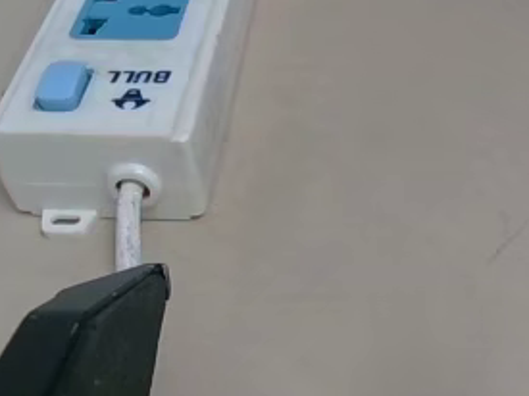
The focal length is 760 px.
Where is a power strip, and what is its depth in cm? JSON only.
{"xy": [122, 89], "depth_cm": 21.3}
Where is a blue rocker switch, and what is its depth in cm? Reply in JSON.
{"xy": [62, 85], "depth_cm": 20.8}
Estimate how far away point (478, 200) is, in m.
0.23
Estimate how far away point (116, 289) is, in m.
0.09
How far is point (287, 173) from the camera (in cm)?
23.8
